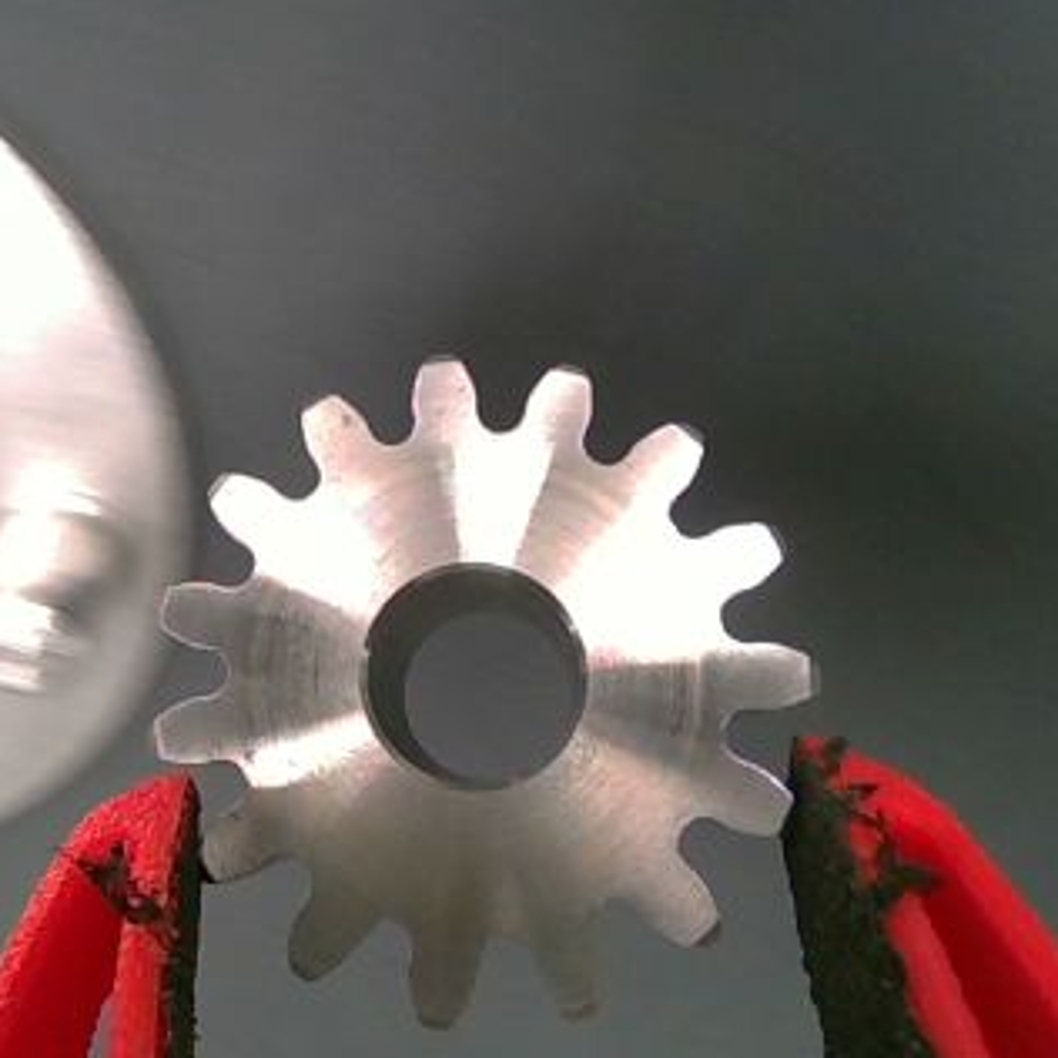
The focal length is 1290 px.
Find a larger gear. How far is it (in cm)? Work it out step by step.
Pixel: (460, 510)
Edge pixels: (467, 998), (499, 433)
Span in pixels = √((499 − 467)² + (998 − 433)²) = 566 px
Real span ≈ 4.0 cm
Depth = focal length × real span ÷ span in pixels = 1290 × 4.0 ÷ 566 = 9.1 cm
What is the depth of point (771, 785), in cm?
8.9
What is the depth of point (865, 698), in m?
0.191
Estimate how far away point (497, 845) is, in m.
0.090
